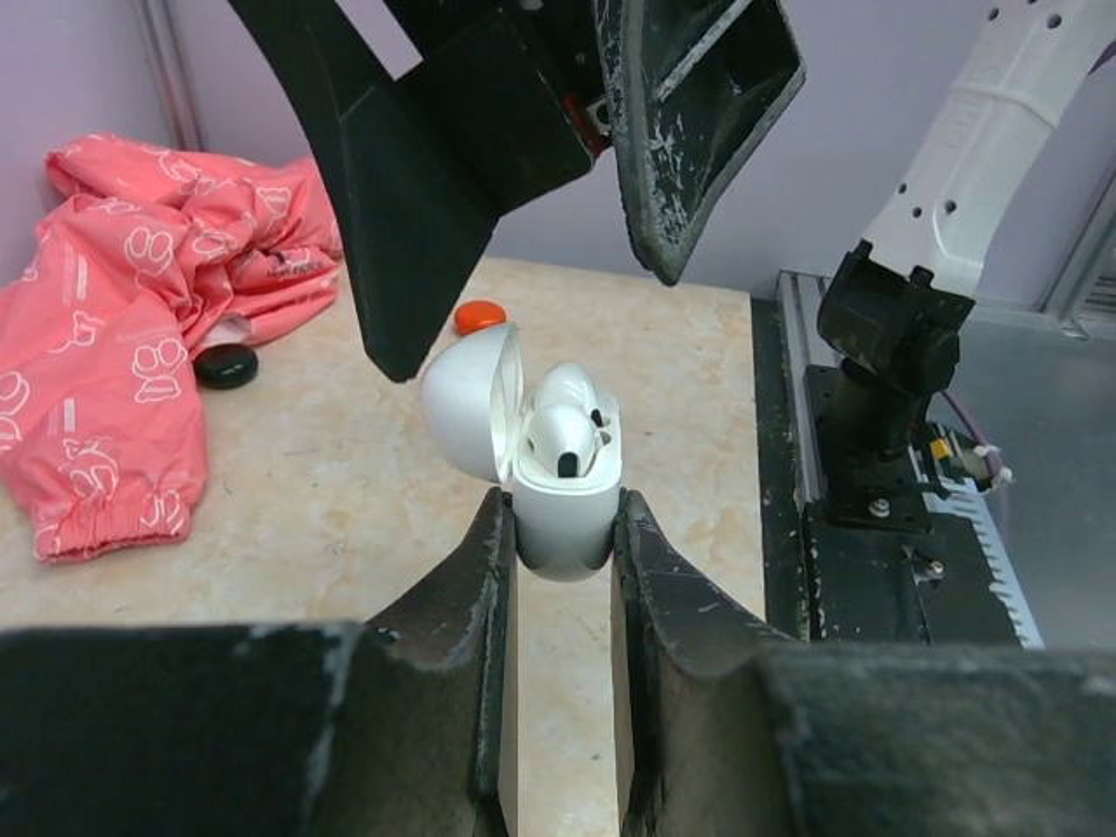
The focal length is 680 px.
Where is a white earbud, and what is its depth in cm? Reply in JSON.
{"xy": [564, 440], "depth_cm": 12.1}
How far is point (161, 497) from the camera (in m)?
0.42
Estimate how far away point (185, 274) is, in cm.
57.2
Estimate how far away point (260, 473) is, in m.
0.47
